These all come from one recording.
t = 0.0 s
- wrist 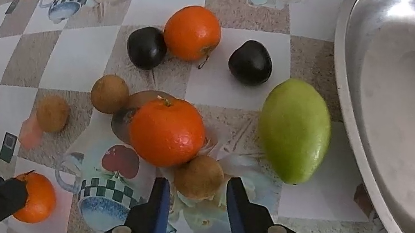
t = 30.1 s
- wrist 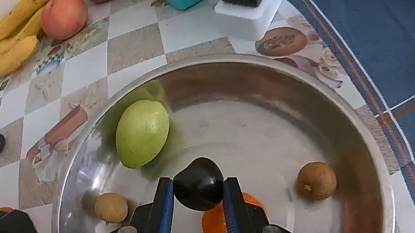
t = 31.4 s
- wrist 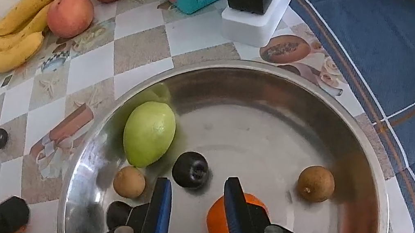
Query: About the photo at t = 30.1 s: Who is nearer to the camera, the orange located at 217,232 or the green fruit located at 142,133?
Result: the orange
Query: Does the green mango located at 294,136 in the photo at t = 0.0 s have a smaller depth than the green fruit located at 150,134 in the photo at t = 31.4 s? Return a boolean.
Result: true
